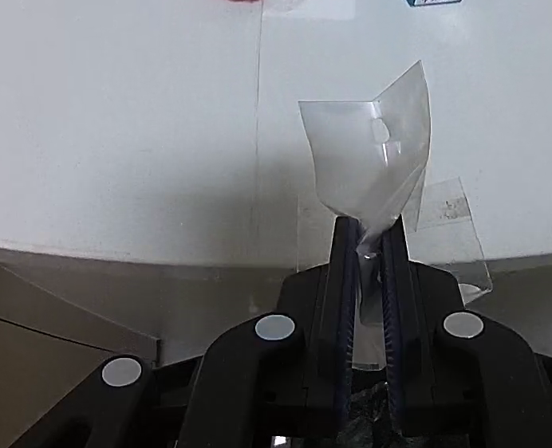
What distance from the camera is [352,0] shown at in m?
0.299

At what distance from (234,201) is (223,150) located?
0.098ft

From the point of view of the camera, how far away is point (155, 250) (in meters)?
0.246

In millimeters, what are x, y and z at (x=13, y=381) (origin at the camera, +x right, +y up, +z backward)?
(-240, -152, -385)

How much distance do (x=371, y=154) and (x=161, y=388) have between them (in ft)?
0.294

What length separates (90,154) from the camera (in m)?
0.262

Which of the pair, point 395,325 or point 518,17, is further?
point 518,17

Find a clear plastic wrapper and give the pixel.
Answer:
(369, 145)

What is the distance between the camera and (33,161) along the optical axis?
259mm

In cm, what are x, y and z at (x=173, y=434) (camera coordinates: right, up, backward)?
(-1.8, -3.6, -7.6)

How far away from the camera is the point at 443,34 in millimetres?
291

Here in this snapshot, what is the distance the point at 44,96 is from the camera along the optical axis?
0.896 ft

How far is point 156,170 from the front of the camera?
0.851 feet

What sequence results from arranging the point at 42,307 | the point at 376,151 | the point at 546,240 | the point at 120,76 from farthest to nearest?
the point at 42,307 > the point at 120,76 > the point at 546,240 > the point at 376,151

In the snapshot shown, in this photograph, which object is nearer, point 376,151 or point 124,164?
point 376,151

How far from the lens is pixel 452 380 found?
0.236ft

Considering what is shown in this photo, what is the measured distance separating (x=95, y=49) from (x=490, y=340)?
0.287 m

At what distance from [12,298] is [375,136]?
1.261 feet
